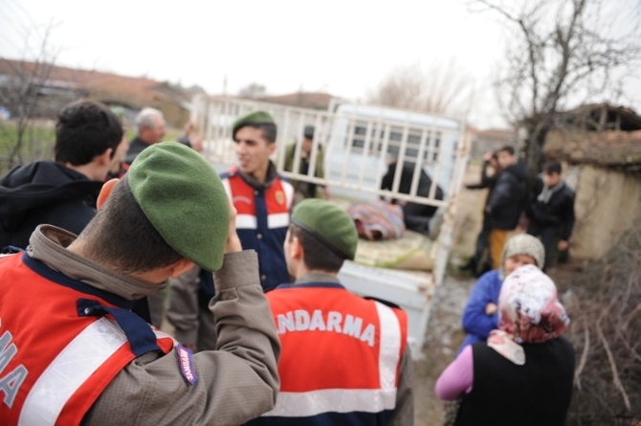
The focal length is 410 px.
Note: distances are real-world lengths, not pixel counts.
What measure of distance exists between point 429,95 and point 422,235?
1823cm

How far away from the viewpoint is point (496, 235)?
588cm

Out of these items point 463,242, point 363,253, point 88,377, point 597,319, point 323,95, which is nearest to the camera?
point 88,377

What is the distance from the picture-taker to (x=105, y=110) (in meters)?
1.91

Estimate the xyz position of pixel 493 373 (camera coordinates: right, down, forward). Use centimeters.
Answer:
(74, 69, 175)

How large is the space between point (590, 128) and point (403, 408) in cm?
732

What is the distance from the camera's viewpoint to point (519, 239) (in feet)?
8.46

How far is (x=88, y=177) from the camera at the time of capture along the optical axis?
183cm

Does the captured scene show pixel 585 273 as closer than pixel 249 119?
No

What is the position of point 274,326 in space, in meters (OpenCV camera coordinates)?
(-0.12, 0.31, 1.09)

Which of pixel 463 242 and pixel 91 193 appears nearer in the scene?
pixel 91 193

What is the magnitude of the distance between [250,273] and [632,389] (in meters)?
3.11

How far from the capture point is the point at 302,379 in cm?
142

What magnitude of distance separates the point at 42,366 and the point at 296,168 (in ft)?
14.2

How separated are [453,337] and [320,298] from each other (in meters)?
3.65

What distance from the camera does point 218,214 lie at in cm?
95

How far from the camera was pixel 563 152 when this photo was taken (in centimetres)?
758

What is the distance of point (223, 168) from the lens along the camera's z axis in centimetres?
557

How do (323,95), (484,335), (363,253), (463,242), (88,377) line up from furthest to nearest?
(323,95) > (463,242) > (363,253) > (484,335) > (88,377)

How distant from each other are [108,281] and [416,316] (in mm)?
3367

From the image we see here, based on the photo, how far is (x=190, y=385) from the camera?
86 cm

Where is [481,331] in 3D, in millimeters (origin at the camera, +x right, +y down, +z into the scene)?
(1017, 748, 2557)

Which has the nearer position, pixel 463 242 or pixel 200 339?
pixel 200 339
